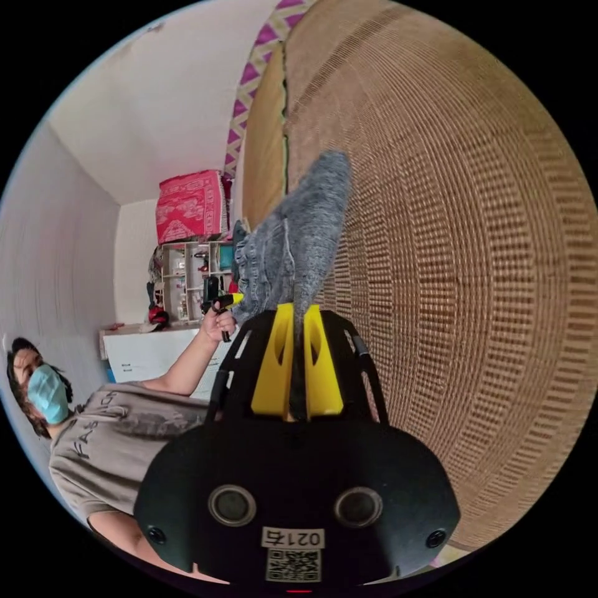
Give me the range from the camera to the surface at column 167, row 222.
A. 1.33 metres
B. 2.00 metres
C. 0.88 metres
B. 2.00 metres
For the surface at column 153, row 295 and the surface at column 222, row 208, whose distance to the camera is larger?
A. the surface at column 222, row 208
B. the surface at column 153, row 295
B. the surface at column 153, row 295
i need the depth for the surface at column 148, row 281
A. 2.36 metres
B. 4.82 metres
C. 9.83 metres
A. 2.36 metres
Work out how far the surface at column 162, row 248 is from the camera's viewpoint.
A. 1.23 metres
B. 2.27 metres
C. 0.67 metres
B. 2.27 metres
